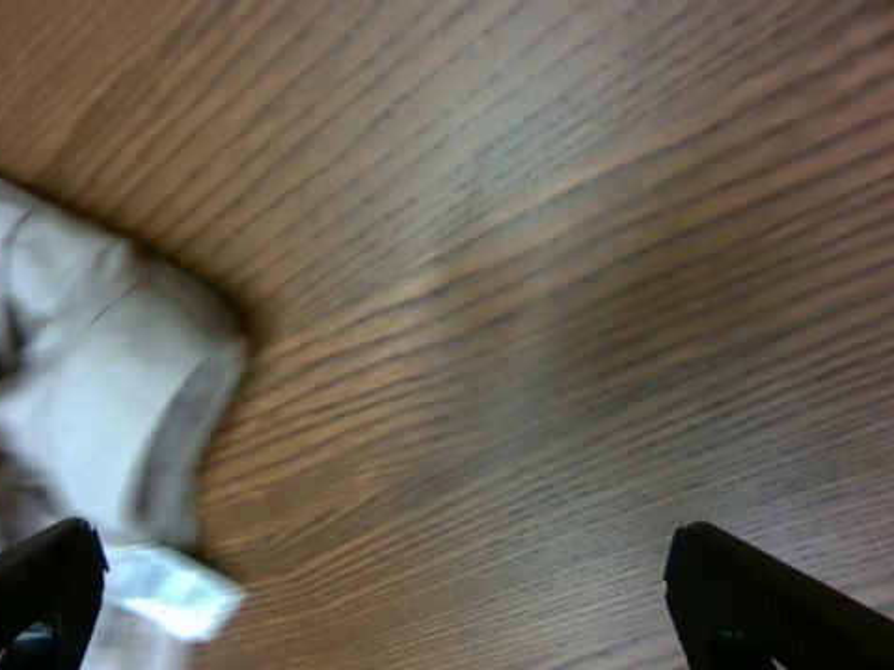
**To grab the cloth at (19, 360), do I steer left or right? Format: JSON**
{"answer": "left"}

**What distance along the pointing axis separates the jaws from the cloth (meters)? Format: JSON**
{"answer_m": 0.147}

